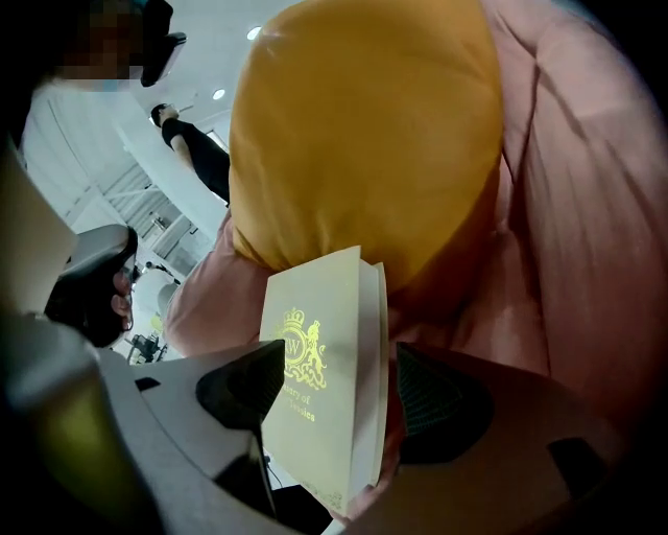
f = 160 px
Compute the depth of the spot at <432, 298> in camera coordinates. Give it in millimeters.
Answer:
146 mm
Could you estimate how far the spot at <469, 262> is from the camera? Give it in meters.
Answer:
0.121 m
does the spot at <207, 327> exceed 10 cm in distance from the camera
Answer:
yes
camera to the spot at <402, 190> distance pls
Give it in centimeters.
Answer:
11.2 cm
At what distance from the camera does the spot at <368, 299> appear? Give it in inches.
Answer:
4.6 in
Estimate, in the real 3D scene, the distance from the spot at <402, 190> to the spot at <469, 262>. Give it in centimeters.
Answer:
9.2 cm
